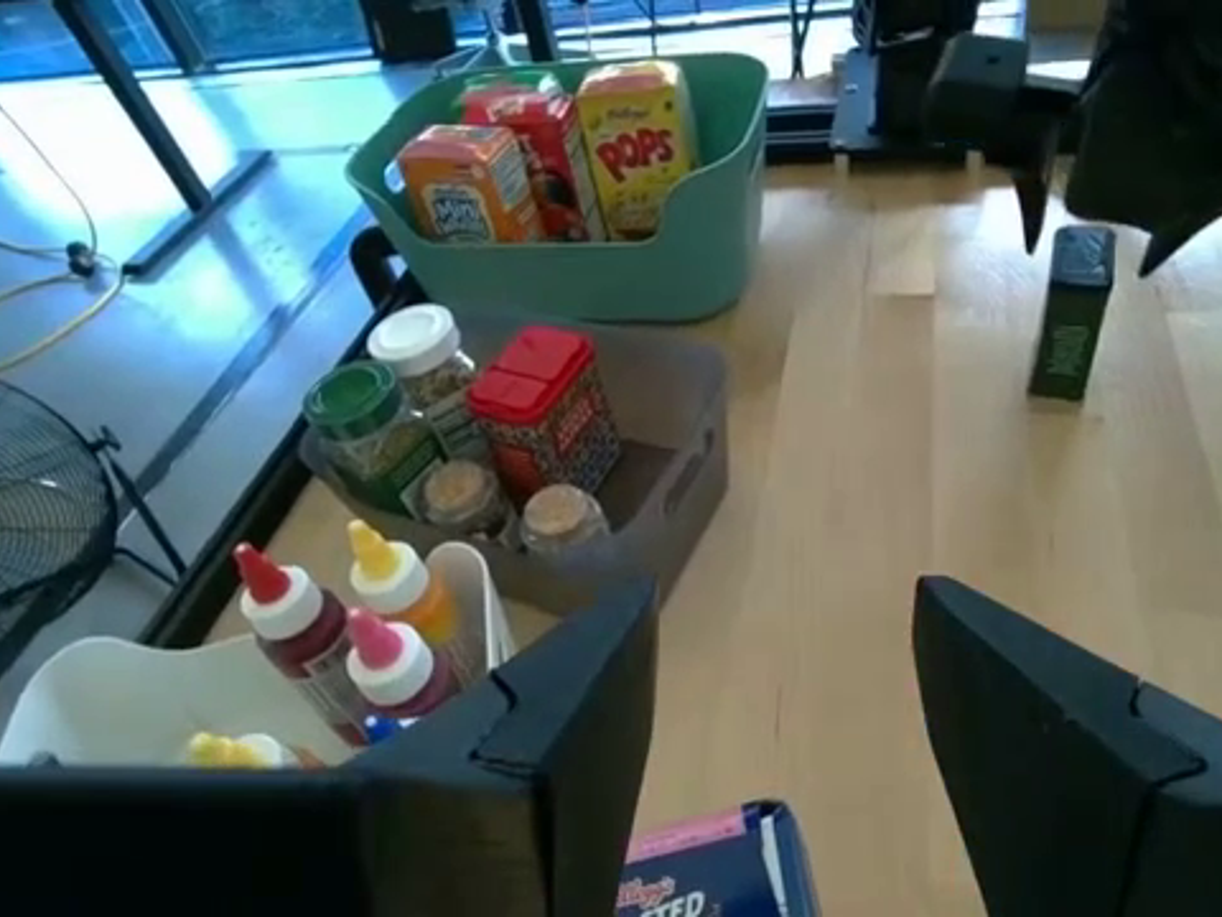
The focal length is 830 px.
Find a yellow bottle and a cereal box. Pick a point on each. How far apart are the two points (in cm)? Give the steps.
Yellow bottle: pixel (403, 594), depth ≈ 32.9 cm
Cereal box: pixel (635, 92), depth ≈ 56.8 cm
Gap across the image ≈ 31.8 cm
Depth gap = 56.8 - 32.9 = 23.9 cm
Straight-line distance = √(gap across the image² + depth gap²) = √(31.8² + 23.9²) = 39.8 cm
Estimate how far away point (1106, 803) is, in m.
0.063
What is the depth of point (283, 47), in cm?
346.1
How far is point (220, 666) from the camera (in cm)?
36.9
